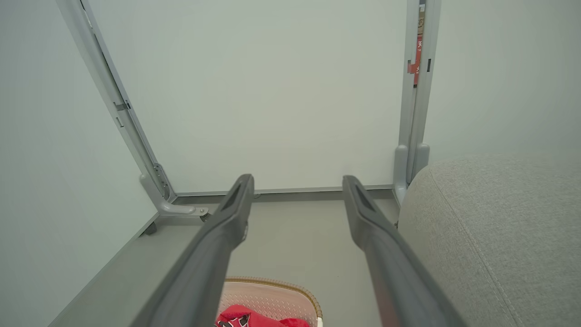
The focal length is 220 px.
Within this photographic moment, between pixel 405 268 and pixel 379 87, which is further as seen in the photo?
pixel 379 87

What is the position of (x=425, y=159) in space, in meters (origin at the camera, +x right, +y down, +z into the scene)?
(0.456, -0.014, 0.742)

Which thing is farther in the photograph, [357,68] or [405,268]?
[357,68]

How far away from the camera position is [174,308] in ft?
0.178

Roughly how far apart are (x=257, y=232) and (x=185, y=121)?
0.496 meters

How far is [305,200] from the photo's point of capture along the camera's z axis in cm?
94.0

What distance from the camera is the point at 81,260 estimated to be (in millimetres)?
605

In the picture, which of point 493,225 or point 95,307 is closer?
point 493,225

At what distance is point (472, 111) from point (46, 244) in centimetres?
123.3

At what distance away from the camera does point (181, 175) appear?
3.150 feet

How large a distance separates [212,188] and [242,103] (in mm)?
412

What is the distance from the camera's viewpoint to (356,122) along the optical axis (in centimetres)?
73.8

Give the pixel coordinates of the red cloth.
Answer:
(254, 318)

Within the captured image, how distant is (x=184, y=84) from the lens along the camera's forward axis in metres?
0.765

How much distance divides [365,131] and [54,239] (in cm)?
93.7

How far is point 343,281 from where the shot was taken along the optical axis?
604mm

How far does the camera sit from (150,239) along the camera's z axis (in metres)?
0.888

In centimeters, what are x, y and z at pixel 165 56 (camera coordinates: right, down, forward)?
(-41.6, -35.6, 72.8)
